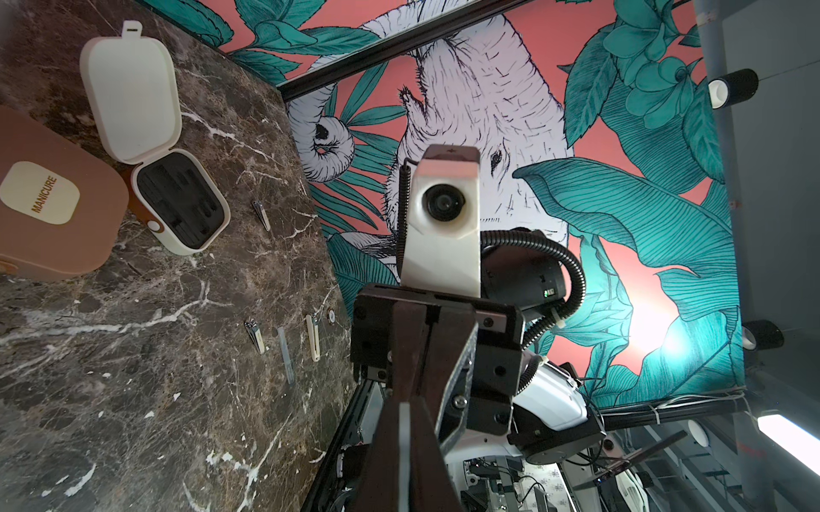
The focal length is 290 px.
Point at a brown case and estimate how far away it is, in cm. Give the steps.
Location: (64, 233)
Edges: (64, 138), (64, 278)
Apparent size = 278 − 138 = 140 px
Physical size ≈ 11.3 cm
Depth = focal length × physical size ÷ apparent size = 290 × 11.3 ÷ 140 = 23.4 cm
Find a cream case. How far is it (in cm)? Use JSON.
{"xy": [177, 201], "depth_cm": 35.1}
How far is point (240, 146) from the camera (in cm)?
51.1
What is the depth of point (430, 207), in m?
0.153
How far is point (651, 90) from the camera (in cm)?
64.0
